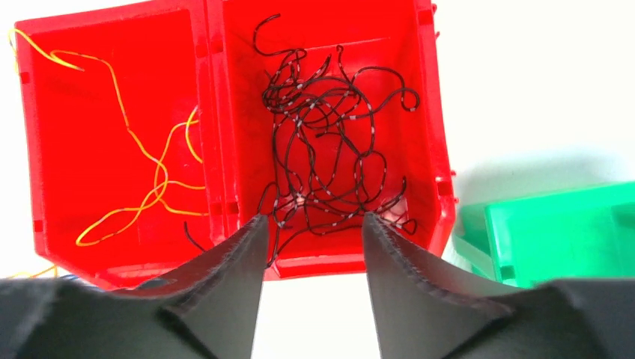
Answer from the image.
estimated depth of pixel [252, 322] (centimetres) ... 11.6
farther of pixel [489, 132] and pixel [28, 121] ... pixel [489, 132]
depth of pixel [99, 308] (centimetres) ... 4.1
